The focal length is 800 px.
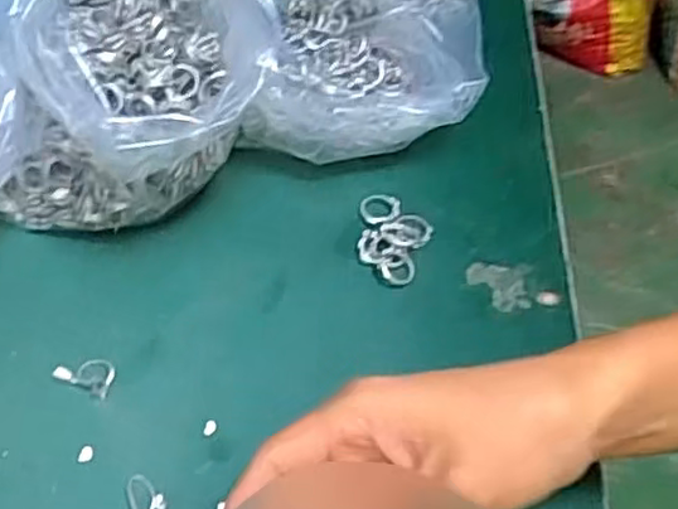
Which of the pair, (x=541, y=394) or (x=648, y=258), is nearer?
(x=541, y=394)

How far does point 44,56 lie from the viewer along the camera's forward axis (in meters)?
0.376

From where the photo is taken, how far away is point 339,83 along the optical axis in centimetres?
48.4

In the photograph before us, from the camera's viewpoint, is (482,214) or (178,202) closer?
(178,202)

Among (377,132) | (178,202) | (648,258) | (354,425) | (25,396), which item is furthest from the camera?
(648,258)

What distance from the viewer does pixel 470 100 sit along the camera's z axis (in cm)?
47.1

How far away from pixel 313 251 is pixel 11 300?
0.549 ft

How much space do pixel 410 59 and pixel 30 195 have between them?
0.798ft

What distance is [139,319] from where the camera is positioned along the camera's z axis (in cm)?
40.1

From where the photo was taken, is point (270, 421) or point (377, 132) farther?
point (377, 132)

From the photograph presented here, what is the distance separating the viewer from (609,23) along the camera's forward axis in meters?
1.776

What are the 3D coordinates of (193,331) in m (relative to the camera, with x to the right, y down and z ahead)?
(-0.075, 0.040, 0.403)

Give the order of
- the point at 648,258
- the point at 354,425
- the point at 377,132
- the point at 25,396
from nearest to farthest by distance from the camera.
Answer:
1. the point at 354,425
2. the point at 25,396
3. the point at 377,132
4. the point at 648,258

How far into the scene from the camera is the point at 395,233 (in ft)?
1.502

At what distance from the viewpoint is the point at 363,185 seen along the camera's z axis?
0.482 m

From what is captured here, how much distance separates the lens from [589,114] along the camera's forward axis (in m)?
1.744

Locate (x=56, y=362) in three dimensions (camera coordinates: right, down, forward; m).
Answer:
(-0.141, 0.054, 0.379)

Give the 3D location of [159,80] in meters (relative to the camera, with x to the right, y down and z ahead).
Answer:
(-0.092, -0.090, 0.403)

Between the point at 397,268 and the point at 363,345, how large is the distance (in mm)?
50

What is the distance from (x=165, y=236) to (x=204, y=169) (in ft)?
0.143

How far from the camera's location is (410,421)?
0.283m

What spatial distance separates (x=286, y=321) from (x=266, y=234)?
0.190 ft

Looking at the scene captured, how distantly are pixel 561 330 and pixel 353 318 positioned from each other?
4.05 inches
